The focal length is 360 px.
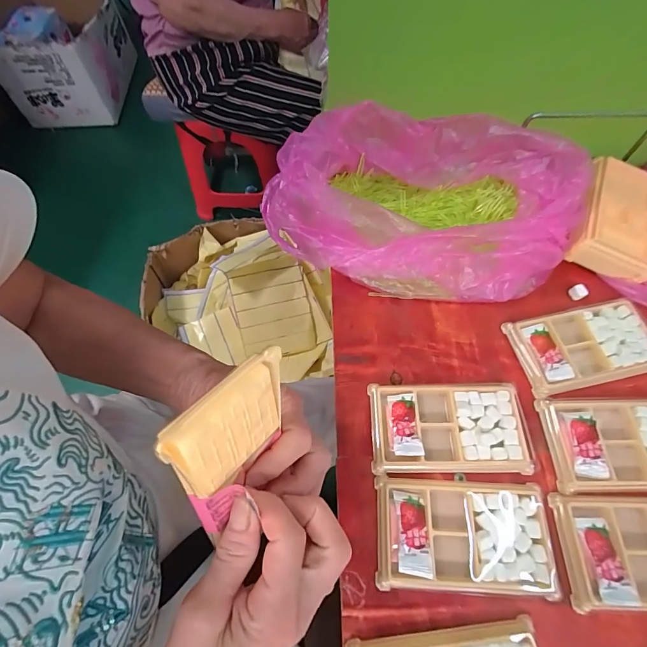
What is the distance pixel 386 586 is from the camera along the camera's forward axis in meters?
0.283

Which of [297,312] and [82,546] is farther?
[297,312]

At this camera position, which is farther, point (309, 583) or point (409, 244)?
point (409, 244)

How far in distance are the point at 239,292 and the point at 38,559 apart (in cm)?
71.3

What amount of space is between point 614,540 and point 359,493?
0.203 metres

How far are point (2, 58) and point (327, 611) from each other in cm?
204.3

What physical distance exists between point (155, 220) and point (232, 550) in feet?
6.054

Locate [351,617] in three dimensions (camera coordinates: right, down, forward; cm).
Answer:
(2.2, 22.4, 27.8)

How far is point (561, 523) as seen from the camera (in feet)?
0.993

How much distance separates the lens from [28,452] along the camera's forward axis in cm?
17.6

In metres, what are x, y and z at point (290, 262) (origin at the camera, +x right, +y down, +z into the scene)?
(-0.079, -0.147, 0.875)

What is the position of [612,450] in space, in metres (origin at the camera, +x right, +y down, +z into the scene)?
(0.263, 0.116, 0.332)

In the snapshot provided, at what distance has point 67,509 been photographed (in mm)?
189

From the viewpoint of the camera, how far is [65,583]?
0.184 metres

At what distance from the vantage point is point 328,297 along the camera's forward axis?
36.93 inches

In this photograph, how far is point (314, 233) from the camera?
1.251ft

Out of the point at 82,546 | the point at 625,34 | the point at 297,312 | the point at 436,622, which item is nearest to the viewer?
the point at 82,546

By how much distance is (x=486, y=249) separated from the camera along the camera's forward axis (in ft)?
1.203

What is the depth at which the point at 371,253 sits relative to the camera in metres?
0.374

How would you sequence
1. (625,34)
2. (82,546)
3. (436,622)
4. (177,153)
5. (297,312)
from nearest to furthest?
(82,546)
(436,622)
(625,34)
(297,312)
(177,153)

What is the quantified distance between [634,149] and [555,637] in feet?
1.671

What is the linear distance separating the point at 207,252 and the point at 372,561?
82.5 centimetres

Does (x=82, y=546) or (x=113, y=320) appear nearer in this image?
(x=82, y=546)
